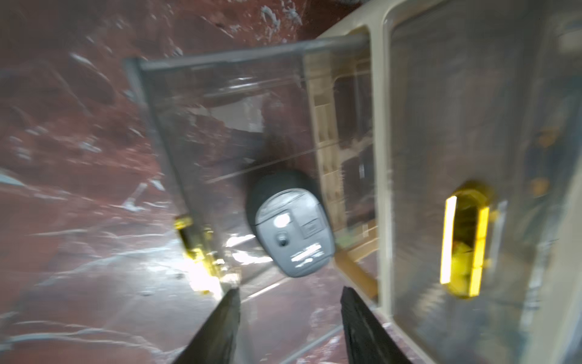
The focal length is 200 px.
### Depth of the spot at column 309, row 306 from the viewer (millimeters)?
241

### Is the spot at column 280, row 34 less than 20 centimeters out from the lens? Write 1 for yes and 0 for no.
1

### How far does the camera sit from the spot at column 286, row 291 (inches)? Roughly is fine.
9

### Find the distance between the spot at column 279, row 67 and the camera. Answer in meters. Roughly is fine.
0.17

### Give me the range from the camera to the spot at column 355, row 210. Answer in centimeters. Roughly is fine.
24

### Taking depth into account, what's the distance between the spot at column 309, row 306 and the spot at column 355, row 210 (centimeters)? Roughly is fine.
12

